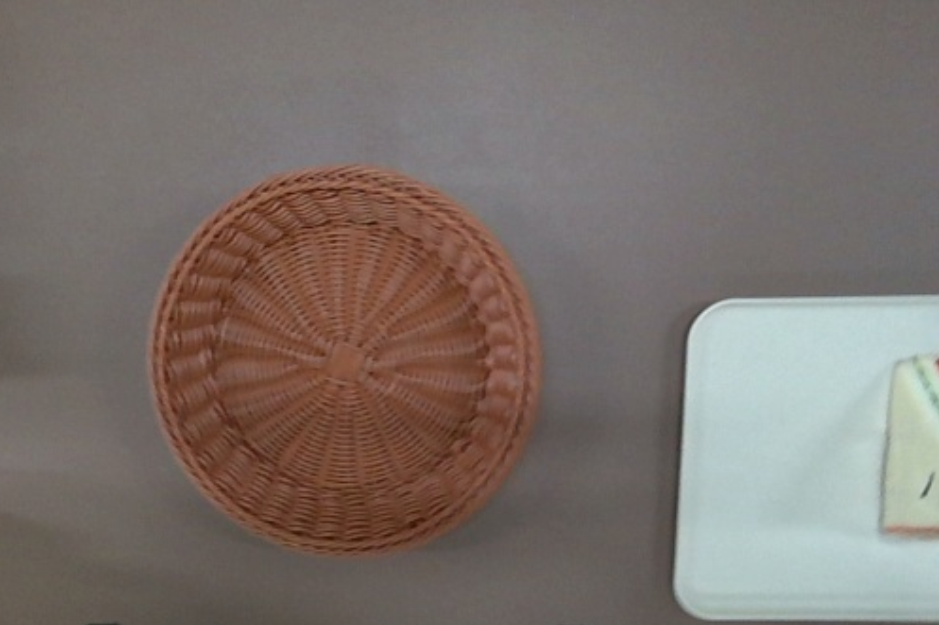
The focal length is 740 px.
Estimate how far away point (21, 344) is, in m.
0.61
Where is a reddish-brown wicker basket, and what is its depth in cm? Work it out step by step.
Position in the image: (346, 354)
Edge pixels: (152, 360), (539, 360)
Apparent size = 539 - 152 = 387 px
Real size ≈ 28.9 cm
Depth = focal length × real size / apparent size = 740 × 28.9 / 387 = 55.3 cm
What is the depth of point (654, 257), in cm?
56.7
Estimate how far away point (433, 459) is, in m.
0.59
